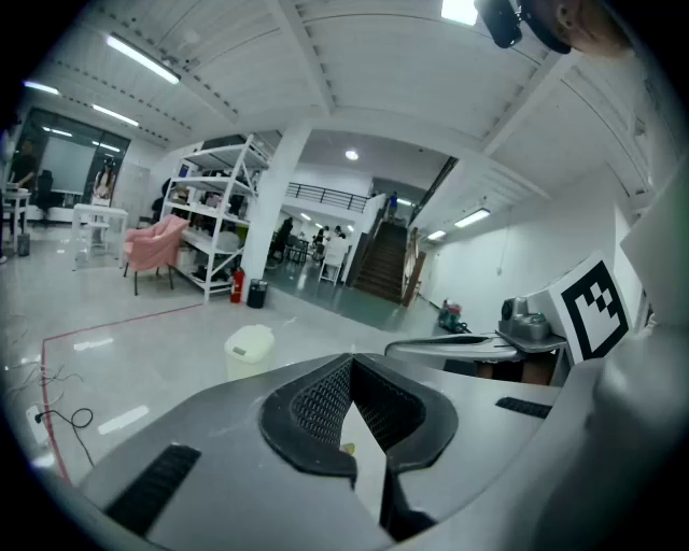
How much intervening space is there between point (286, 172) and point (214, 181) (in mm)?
911

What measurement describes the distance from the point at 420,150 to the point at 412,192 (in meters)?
2.140

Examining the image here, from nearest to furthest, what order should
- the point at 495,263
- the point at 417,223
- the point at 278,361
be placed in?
the point at 278,361 → the point at 495,263 → the point at 417,223

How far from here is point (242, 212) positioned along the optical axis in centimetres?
337.5

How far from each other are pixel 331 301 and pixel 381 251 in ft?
10.921

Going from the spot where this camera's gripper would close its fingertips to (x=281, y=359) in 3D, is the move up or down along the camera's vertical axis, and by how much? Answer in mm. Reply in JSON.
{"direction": "down", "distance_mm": 661}

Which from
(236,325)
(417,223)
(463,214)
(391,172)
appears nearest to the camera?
(236,325)

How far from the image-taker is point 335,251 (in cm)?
323.6

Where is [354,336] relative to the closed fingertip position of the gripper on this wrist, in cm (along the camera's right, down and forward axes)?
(5.8, 67.5, 172.2)

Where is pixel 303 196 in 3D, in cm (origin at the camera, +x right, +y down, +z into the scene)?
(-238.9, -405.6, 780.4)

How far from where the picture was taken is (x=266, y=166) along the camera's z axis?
1838 mm

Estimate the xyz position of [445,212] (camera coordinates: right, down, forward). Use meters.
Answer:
(2.388, -1.540, 3.564)

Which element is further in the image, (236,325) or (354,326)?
(354,326)

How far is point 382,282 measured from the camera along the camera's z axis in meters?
3.920

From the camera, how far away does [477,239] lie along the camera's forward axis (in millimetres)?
3178

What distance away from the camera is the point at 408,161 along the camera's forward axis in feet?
19.422

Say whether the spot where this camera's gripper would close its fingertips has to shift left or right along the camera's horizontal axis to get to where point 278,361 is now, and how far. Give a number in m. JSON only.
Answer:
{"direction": "left", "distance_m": 0.586}

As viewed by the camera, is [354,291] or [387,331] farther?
[354,291]

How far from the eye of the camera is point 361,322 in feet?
6.060

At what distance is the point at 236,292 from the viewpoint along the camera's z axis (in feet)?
5.791

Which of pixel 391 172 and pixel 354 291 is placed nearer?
pixel 354 291

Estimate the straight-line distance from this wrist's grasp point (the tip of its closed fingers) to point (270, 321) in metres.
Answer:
1.910

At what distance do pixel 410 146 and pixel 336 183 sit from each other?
3871 mm

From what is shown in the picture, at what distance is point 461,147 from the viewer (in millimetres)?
1336

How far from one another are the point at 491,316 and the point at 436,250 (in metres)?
4.179

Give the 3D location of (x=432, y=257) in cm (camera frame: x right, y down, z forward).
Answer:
(319.9, -63.8, 584.7)

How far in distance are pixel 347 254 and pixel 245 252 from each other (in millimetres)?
2172
